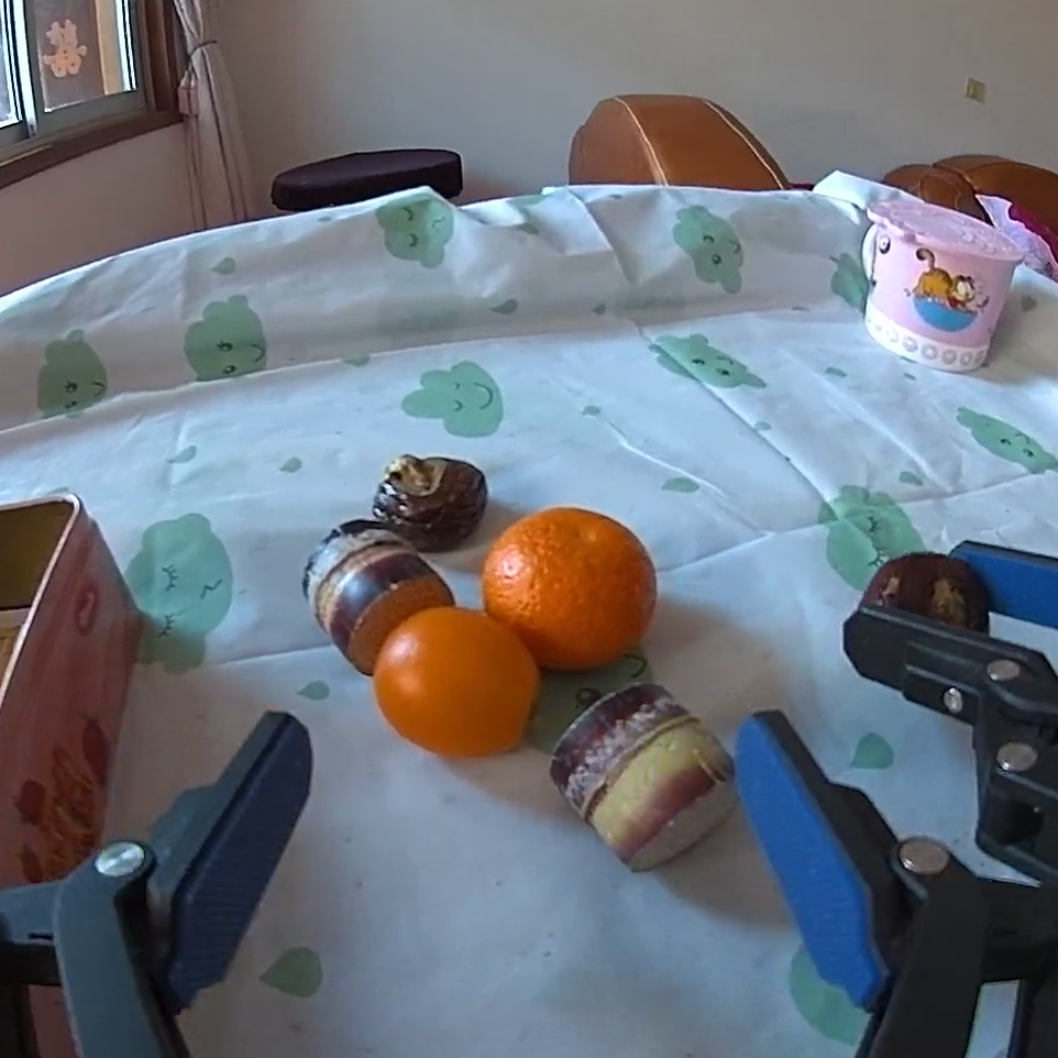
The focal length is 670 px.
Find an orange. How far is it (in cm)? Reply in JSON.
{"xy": [569, 579], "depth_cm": 16.4}
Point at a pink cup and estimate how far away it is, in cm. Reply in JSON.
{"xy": [940, 266], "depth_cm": 30.0}
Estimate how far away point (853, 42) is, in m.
1.747
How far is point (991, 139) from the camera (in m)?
1.902
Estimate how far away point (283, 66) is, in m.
1.839
